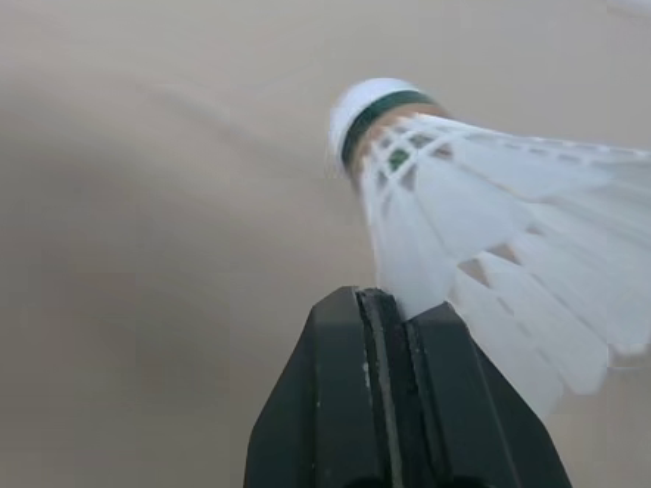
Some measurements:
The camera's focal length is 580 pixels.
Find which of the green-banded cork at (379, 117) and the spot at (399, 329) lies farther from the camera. green-banded cork at (379, 117)
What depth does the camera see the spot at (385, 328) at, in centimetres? 7.4
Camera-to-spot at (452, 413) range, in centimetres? 6.2
